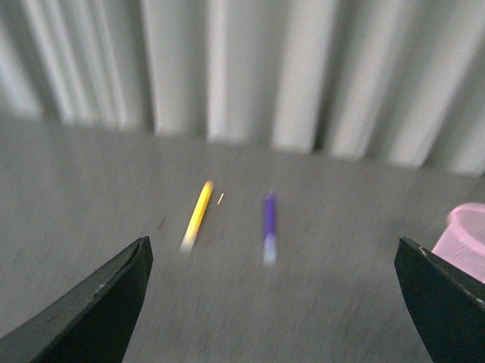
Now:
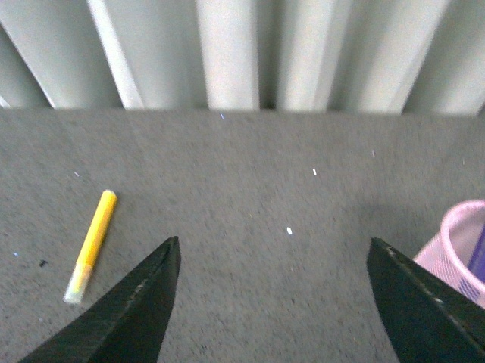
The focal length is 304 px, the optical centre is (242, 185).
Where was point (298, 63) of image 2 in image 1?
[347, 120]
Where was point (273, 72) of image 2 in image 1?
[326, 125]
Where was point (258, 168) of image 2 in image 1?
[313, 186]
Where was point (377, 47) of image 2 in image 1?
[404, 116]
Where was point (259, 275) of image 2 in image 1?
[318, 249]
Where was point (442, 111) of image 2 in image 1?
[452, 171]
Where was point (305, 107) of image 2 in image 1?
[347, 153]
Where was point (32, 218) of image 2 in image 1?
[152, 193]
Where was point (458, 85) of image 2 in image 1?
[464, 151]
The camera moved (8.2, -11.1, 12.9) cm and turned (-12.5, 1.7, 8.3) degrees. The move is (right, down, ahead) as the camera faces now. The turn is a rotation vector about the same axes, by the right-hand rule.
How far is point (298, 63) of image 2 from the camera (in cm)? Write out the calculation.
In image 1: (347, 120)
Lens distortion: small
Corrected for the turn = (347, 120) rotated by (12.5, -1.7, -8.3) degrees = (329, 32)
Shift in x = 329 − 298 = 31 px
Pixels from centre = 329 − 242 = 87 px
Depth = (focal length × move right − pixels from centre × move ahead) ÷ shift = (304 × 8.2 − 87 × 12.9) ÷ 31 = (2492.8 − 1122.3) ÷ 31 = 1370.5 ÷ 31 = 44.2 cm
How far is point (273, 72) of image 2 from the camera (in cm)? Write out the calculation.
In image 1: (326, 125)
Lens distortion: small
Corrected for the turn = (326, 125) rotated by (12.5, -1.7, -8.3) degrees = (307, 41)
Shift in x = 307 − 273 = 34 px
Pixels from centre = 307 − 242 = 65 px
Depth = (focal length × move right − pixels from centre × move ahead) ÷ shift = (304 × 8.2 − 65 × 12.9) ÷ 34 = (2492.8 − 838.5) ÷ 34 = 1654.3 ÷ 34 = 48.7 cm
